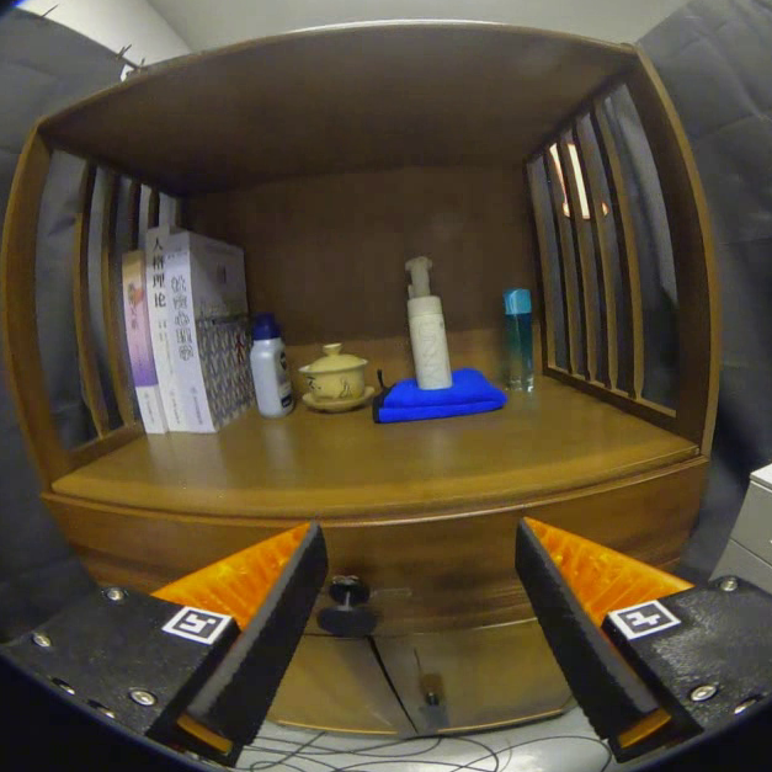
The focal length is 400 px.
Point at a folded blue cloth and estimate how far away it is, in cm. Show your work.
Position in the image: (438, 399)
Edge pixels: (377, 404), (494, 387)
Size in the image = sqrt((494 - 377)^2 + (404 - 387)^2) = 118 px
True size: about 13.1 cm
Distance from the camera = focal length * true size / size in the image = 400 * 13.1 / 118 = 44.4 cm
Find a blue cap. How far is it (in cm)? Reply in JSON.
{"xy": [269, 326], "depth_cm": 45.2}
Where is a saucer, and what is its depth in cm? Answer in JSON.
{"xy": [335, 405], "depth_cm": 46.5}
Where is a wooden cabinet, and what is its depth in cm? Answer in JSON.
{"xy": [367, 478], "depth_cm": 28.4}
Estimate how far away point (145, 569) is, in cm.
22.8
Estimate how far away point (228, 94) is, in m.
0.252
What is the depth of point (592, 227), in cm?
37.1
